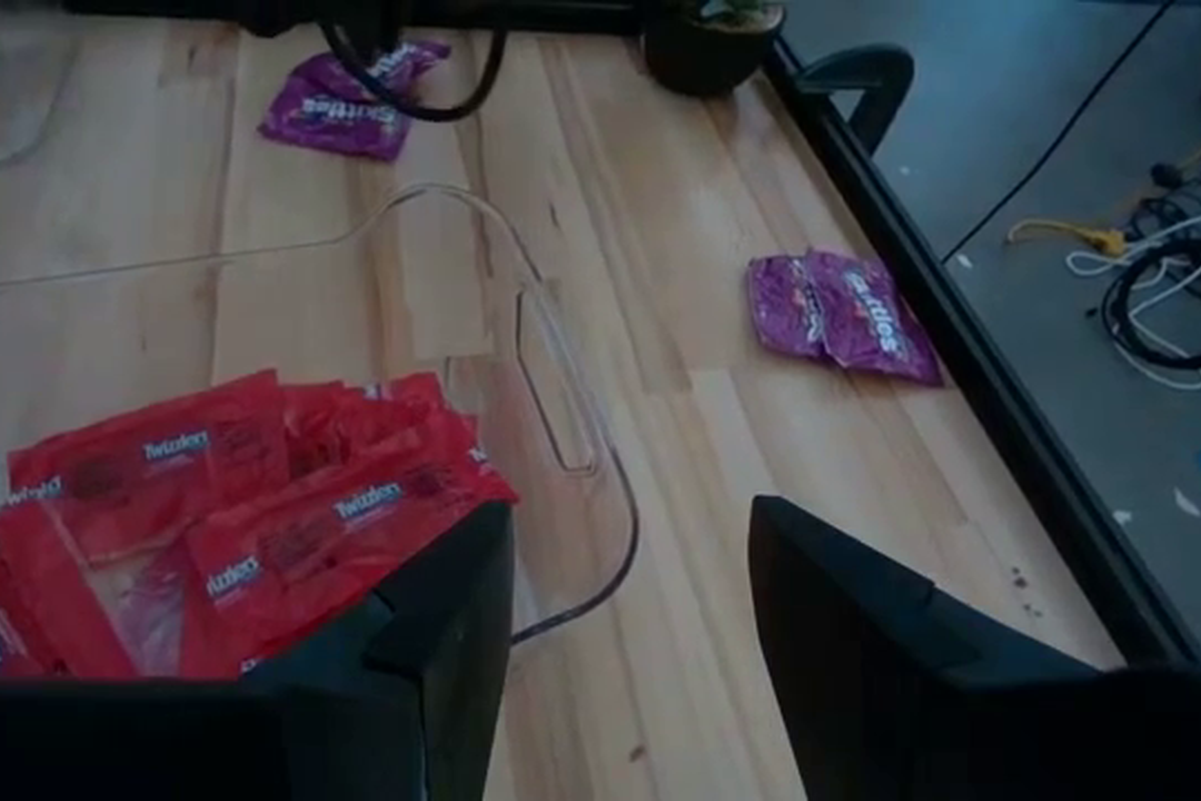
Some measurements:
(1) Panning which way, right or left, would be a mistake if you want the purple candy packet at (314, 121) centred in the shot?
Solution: right
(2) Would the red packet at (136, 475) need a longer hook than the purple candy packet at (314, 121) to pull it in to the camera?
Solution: no
